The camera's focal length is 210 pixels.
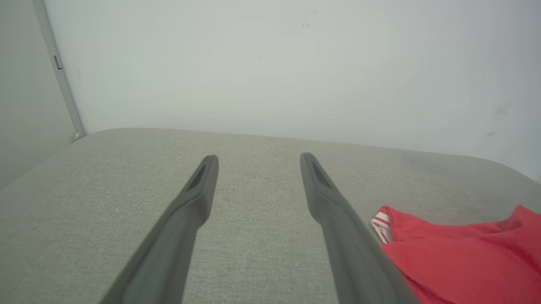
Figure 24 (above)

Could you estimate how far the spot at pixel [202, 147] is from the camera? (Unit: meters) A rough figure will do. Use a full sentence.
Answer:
The range from the camera to the spot at pixel [202, 147] is 0.42 m.
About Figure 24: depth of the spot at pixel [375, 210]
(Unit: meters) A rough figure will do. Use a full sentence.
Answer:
The z-distance from the camera to the spot at pixel [375, 210] is 0.30 m.
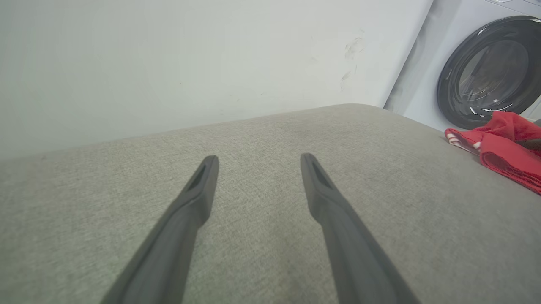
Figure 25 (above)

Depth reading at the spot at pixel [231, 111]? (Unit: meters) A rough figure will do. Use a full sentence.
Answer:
The estimated depth of the spot at pixel [231, 111] from the camera is 0.49 m.
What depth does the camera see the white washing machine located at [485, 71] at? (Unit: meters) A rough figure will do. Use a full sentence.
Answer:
The white washing machine located at [485, 71] appears at a camera distance of 0.74 m.
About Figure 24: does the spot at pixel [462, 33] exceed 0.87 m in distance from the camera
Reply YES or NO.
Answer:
NO
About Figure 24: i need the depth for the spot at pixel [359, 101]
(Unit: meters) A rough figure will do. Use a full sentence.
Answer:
From where the picture was taken, the spot at pixel [359, 101] is about 0.64 m away.
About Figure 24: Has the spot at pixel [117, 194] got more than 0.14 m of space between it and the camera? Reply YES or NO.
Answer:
YES
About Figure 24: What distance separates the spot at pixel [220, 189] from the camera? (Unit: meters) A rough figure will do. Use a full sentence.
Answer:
Measured from the camera, the spot at pixel [220, 189] is 0.31 m away.
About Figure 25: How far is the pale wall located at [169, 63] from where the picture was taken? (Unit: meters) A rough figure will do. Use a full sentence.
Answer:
The pale wall located at [169, 63] appears at a camera distance of 0.35 m.
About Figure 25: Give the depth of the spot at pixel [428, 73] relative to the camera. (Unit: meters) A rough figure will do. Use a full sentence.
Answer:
The distance between the lens and the spot at pixel [428, 73] is 0.84 m.
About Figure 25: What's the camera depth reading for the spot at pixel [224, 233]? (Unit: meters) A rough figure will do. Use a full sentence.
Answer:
The camera's distance to the spot at pixel [224, 233] comes out to 0.13 m.
